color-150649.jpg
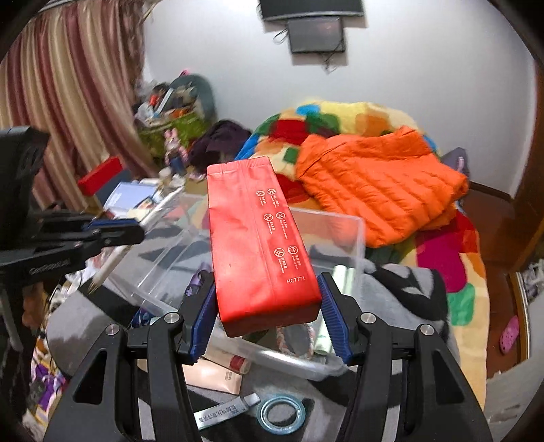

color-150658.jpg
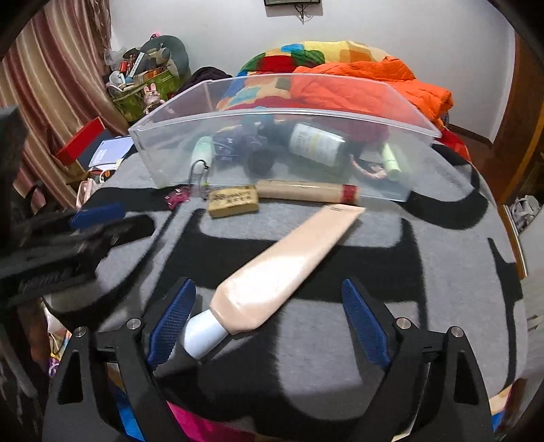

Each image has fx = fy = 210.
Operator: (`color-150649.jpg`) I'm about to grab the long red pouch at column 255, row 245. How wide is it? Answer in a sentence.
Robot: It measures about 5.3 cm.
